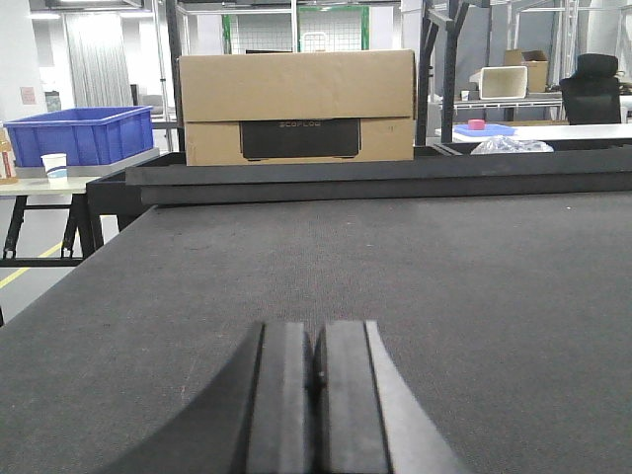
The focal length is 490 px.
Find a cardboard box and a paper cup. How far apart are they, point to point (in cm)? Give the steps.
Cardboard box: at (301, 108), depth ≈ 95.0 cm
Paper cup: at (53, 162), depth ≈ 142.4 cm
Difference in the image plane ≈ 71.9 cm
Depth difference = 142.4 - 95.0 = 47.4 cm
Straight-line distance = √(difference in the image plane² + depth difference²) = √(71.9² + 47.4²) = 86.1 cm
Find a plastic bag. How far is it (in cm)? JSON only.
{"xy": [499, 143], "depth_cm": 172.2}
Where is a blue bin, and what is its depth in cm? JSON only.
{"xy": [95, 135], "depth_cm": 147.4}
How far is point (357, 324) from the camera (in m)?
0.11
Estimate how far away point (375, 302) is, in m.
0.54
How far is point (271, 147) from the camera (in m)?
0.97
